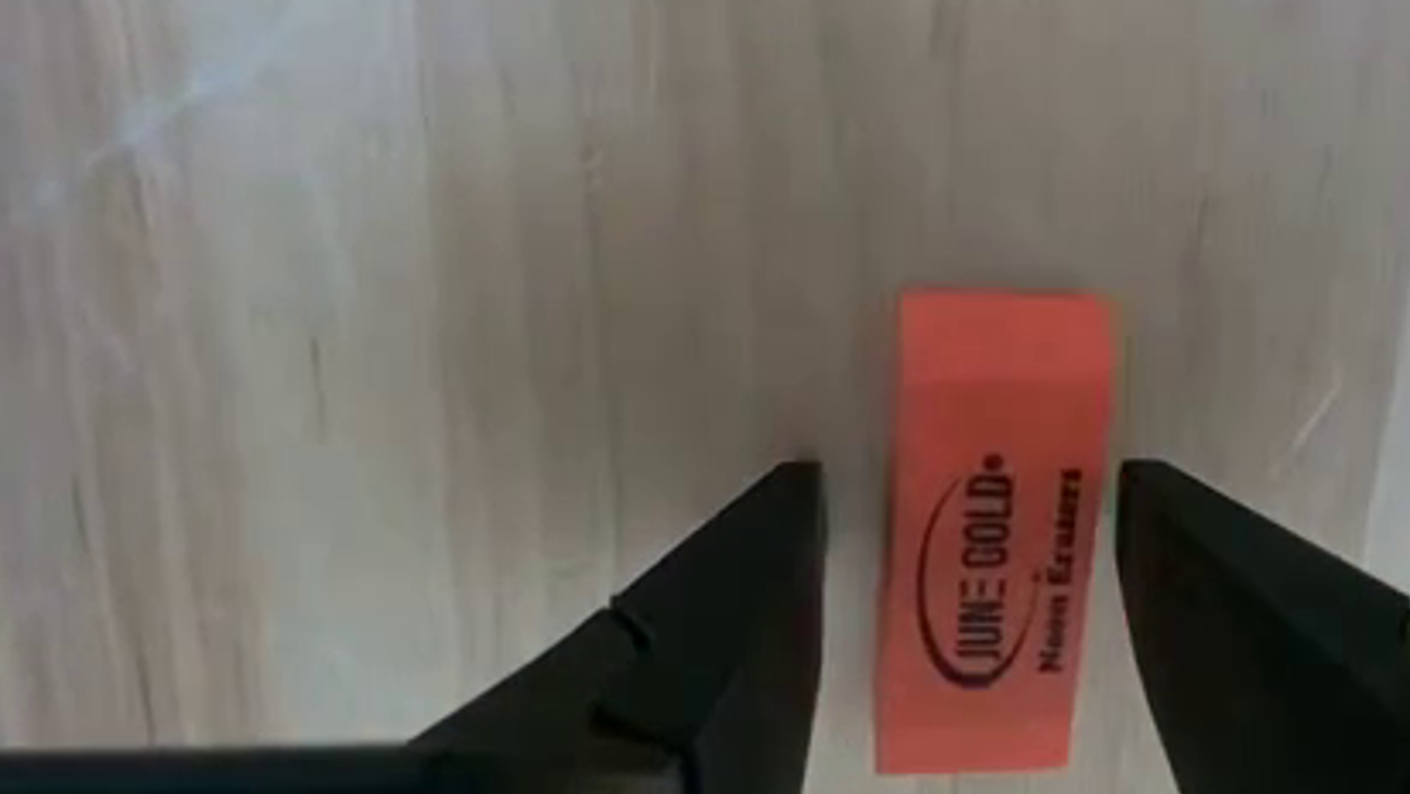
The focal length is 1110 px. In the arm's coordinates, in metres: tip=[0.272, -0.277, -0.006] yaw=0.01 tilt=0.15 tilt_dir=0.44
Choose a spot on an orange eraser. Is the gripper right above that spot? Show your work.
Orange eraser: pixel (994, 528)
Where the gripper would land: (960, 498)
Error right in the image ≈ 0.004 m
Error up in the image ≈ -0.002 m
Image right, in the arm's axes = (cos(yaw), sin(yaw)) = (cos(0.01), sin(0.01)) = (1.000, 0.010)
Image up, in the arm's axes = (-sin(yaw), cos(yaw)) = (-0.010, 1.000)
Move = error right · image right + error up · image up = 0.004 · (1.000, 0.010) + (-0.002) · (-0.010, 1.000) = (0.004, -0.002) m
New position = tip + move = (0.272, -0.277) + (0.004, -0.002) = (0.276, -0.279) m
Length of the move = √(0.004² + (-0.002)²) = 0.004 m
Lined up (within 0.02 m)? 0.004 < 0.02, so yes
